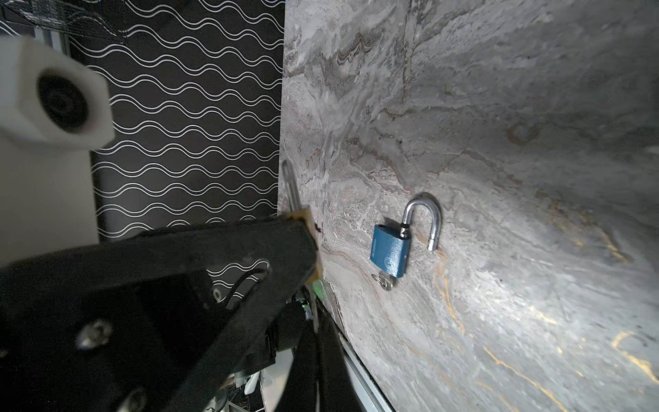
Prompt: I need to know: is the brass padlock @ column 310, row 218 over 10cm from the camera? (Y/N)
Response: N.

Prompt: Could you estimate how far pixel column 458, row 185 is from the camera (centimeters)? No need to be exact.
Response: 16cm.

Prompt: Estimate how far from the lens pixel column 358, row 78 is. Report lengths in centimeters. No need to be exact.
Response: 26cm.

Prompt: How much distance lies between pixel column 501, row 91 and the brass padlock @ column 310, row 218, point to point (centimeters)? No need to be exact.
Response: 14cm.

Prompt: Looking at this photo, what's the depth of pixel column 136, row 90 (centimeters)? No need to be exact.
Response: 46cm.

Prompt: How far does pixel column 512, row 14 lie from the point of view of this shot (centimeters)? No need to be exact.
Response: 13cm.

